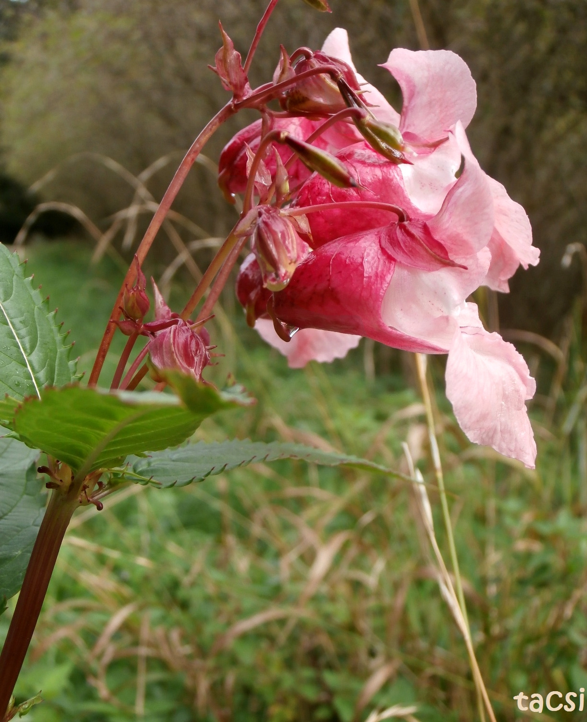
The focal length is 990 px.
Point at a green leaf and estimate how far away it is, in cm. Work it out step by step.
Pixel: (227, 460)
Edge pixels: (130, 467), (388, 469)
Size in pixels = √((388 - 130)² + (469 - 467)²) = 258 px
Physical size ≈ 3.4 cm
Depth = focal length · physical size / size in pixels = 990 · 3.4 / 258 = 13.0 cm
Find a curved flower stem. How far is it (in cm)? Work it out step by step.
Pixel: (155, 226)
Edge pixels: (88, 385), (231, 101)
Size in pixels = √((231 - 88)² + (385 - 101)²) = 318 px
Physical size ≈ 3.8 cm
Depth = focal length · physical size / size in pixels = 990 · 3.8 / 318 = 11.8 cm
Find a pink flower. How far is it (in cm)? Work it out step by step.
Pixel: (408, 249)
Edge pixels: (339, 29), (473, 440)
Size in pixels = √((473 - 339)² + (440 - 29)²) = 432 px
Physical size ≈ 5.4 cm
Depth = focal length · physical size / size in pixels = 990 · 5.4 / 432 = 12.4 cm
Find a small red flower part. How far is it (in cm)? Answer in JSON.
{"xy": [275, 244], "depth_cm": 11.0}
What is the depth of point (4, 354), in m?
0.123
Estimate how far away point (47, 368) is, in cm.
12.6
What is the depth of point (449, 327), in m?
0.122
